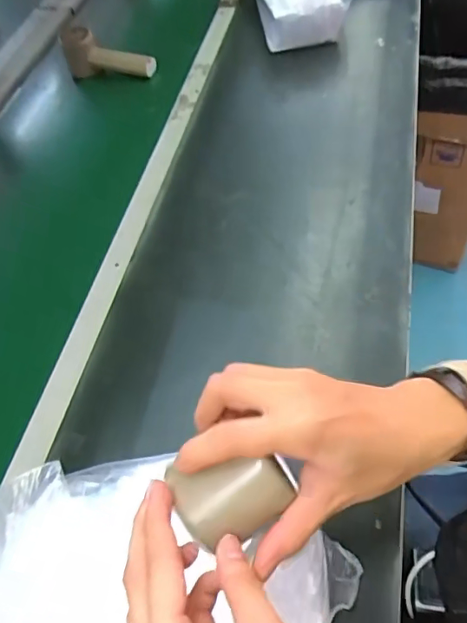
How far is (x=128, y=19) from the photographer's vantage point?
153.6cm

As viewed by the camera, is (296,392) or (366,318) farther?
(366,318)

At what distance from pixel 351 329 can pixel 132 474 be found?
0.796 ft

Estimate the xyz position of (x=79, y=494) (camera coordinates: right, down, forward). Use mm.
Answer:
(-129, 154, 420)

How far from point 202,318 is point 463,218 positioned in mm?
969

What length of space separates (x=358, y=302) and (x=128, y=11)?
4.698 ft

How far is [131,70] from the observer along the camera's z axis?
2.543 ft

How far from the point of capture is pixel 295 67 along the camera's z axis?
743 millimetres

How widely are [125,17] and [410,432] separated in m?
1.629

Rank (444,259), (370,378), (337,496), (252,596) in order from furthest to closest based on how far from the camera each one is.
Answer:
1. (444,259)
2. (370,378)
3. (337,496)
4. (252,596)

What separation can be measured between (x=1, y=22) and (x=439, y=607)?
1361 millimetres

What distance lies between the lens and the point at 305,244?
540 mm

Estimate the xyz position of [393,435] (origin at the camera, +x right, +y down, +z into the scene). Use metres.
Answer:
(0.088, 0.068, 0.275)

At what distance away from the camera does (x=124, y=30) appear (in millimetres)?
1558

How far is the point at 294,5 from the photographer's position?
2.306 feet

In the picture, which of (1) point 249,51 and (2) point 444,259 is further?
(2) point 444,259

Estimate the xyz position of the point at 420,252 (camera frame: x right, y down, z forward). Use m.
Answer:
(0.498, -0.156, 1.329)

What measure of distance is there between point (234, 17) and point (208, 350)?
0.621 meters

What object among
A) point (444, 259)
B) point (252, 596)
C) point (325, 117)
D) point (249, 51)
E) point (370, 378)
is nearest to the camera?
point (252, 596)

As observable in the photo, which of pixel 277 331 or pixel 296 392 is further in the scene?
pixel 277 331

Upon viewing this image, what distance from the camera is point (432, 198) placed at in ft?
3.876

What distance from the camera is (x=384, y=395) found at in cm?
29.5

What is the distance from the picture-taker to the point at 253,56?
2.522ft
